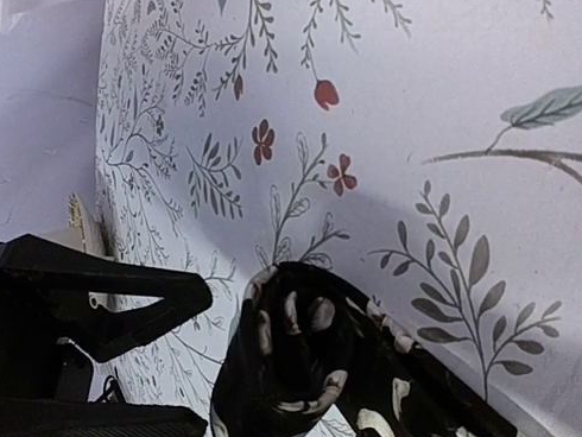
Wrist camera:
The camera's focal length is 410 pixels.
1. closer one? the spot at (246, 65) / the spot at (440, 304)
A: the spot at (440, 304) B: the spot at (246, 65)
A
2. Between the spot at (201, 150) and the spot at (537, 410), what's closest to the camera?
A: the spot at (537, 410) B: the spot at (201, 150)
A
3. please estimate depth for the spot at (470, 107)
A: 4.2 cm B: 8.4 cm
B
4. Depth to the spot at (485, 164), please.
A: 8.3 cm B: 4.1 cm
A
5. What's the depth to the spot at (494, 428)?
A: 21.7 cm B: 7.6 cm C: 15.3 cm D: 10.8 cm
B
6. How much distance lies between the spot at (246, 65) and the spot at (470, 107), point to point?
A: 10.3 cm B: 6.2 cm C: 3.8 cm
A
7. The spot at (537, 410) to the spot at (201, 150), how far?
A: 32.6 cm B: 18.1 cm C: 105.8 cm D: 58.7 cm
B
